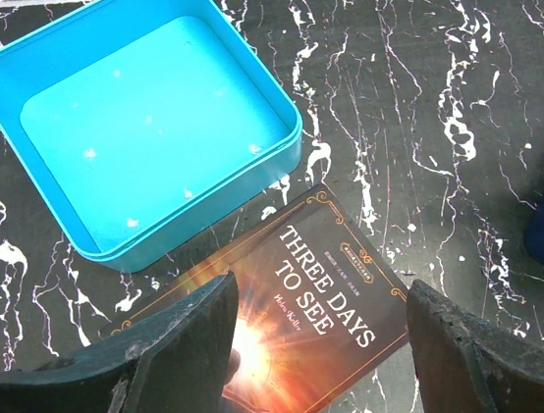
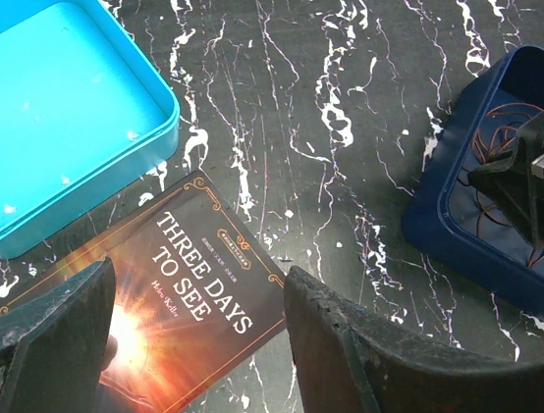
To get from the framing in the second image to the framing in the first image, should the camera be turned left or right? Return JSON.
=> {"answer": "left"}
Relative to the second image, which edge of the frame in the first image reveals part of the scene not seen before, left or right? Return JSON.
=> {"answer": "left"}
